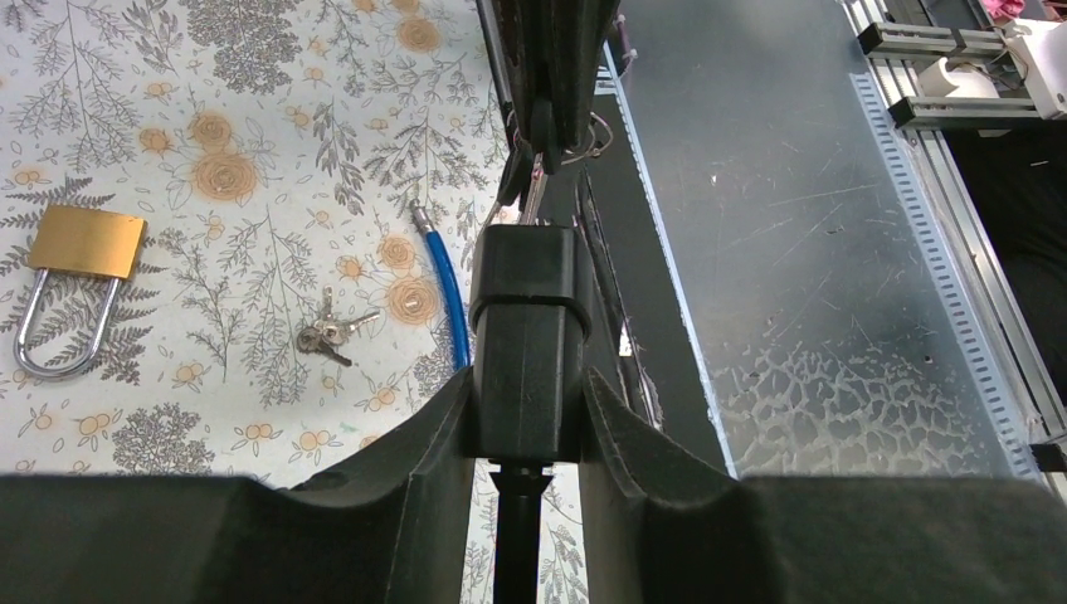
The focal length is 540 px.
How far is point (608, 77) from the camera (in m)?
0.556
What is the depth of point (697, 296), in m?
0.507
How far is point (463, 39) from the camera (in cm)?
51.7
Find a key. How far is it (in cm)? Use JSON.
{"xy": [312, 345], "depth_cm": 39.6}
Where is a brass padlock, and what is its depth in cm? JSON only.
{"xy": [87, 244], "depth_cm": 35.7}
